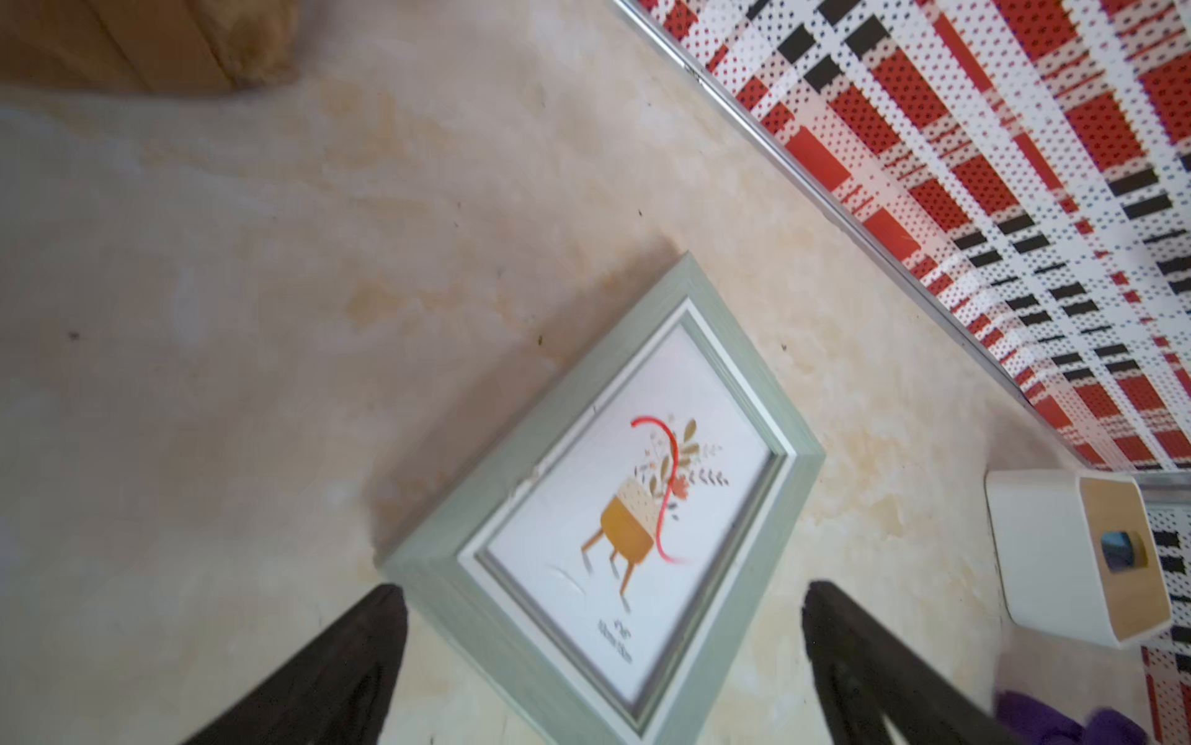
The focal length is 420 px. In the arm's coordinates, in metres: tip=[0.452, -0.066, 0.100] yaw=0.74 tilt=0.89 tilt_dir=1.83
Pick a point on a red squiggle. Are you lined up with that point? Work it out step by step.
Red squiggle: at (642, 420)
Going straight down, the gripper lands at: (493, 559)
Error right in the image ~ 0.072 m
Error up in the image ~ 0.058 m
Image right, in the arm's axes = (cos(yaw), sin(yaw)) = (cos(0.74), sin(0.74)) = (0.738, 0.674)
Image up, in the arm's axes = (-sin(yaw), cos(yaw)) = (-0.674, 0.738)
Move = error right * image right + error up * image up = 0.072 * (0.738, 0.674) + 0.058 * (-0.674, 0.738) = (0.014, 0.091) m
New position = tip + move = (0.452, -0.066) + (0.014, 0.091) = (0.466, 0.025) m
Length of the move = sqrt(0.014**2 + 0.091**2) = 0.092 m
Lined up (within 0.02 m)? 0.092 >= 0.02, so no
